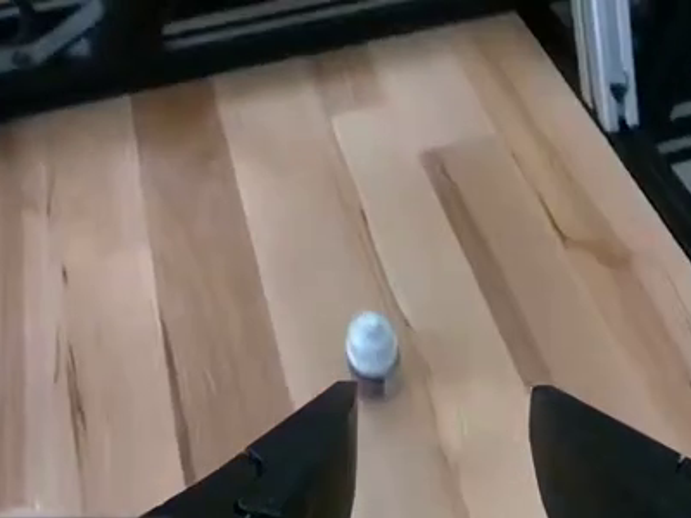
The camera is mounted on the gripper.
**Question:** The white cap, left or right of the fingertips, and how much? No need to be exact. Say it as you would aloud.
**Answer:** Two centimetres left

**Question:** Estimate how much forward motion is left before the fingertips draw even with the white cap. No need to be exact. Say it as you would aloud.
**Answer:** Seven centimetres

